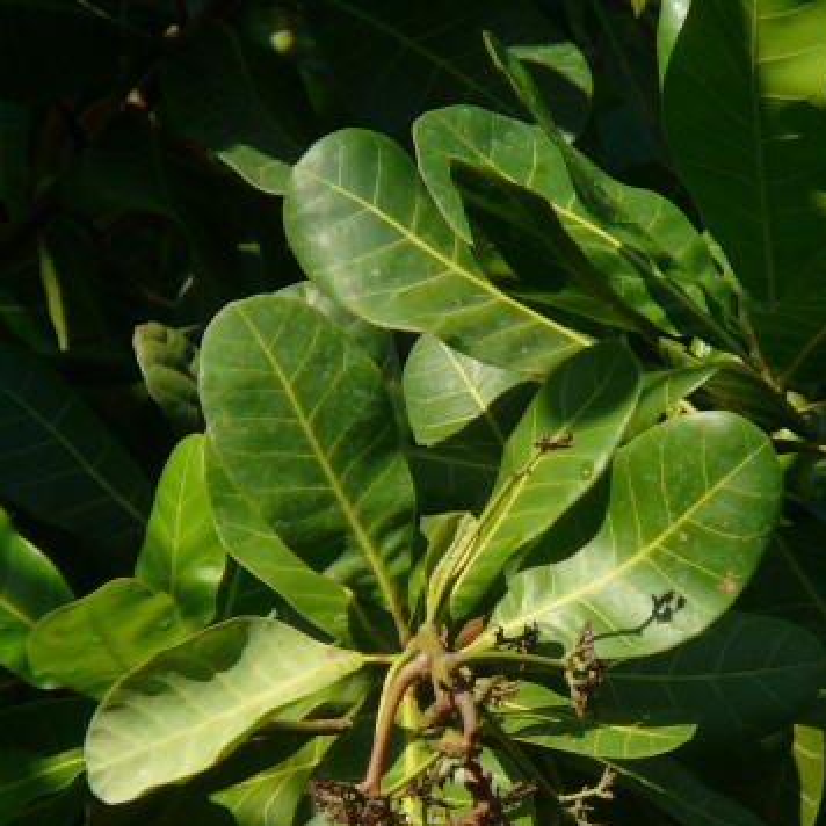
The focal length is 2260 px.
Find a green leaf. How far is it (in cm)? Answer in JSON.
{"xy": [312, 442], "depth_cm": 88.8}
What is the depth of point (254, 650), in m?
0.86
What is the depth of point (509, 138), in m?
0.99
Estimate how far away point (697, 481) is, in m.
0.89
